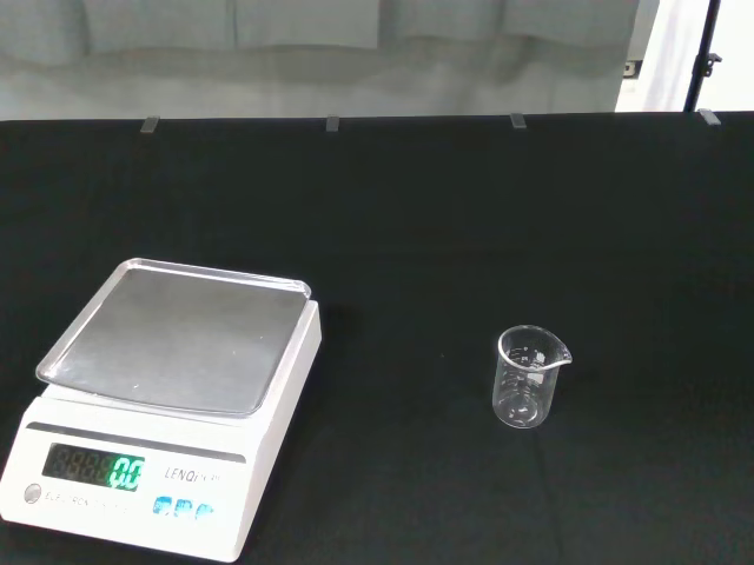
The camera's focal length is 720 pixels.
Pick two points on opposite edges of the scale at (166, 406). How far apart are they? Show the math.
Real size ≈ 24.8 cm
Edges: (115, 542), (208, 269)
Apparent size = sqrt((208 - 115)^2 + (542 - 269)^2) = 288 px
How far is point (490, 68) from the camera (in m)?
1.169
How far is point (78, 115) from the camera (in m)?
1.156
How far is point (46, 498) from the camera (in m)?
0.534
